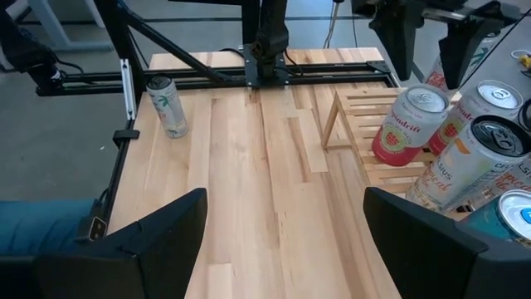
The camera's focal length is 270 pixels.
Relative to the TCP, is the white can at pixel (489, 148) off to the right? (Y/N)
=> Y
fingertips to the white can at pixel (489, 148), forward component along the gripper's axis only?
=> around 144 mm
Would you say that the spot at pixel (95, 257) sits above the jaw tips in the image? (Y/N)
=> N
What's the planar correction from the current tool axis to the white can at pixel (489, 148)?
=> right: 207 mm, down: 31 mm
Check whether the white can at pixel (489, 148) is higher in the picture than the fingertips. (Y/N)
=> Y
